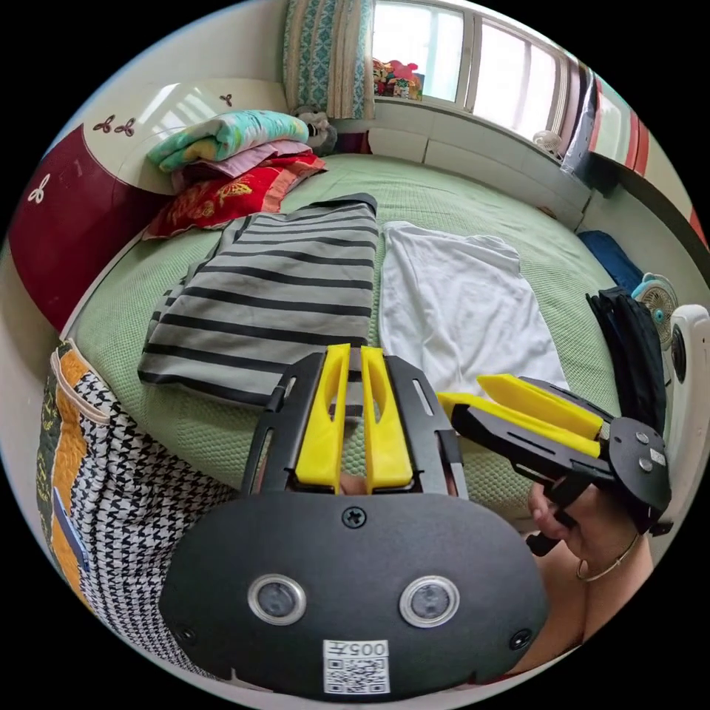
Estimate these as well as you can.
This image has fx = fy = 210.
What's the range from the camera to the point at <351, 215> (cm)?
The depth is 32.1 cm.

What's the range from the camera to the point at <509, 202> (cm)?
The depth is 86.0 cm.

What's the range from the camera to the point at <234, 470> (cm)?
The depth is 21.1 cm.

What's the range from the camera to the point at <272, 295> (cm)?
The depth is 24.7 cm.

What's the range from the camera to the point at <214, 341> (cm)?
The depth is 21.8 cm.

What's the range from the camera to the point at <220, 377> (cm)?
The depth is 20.8 cm.

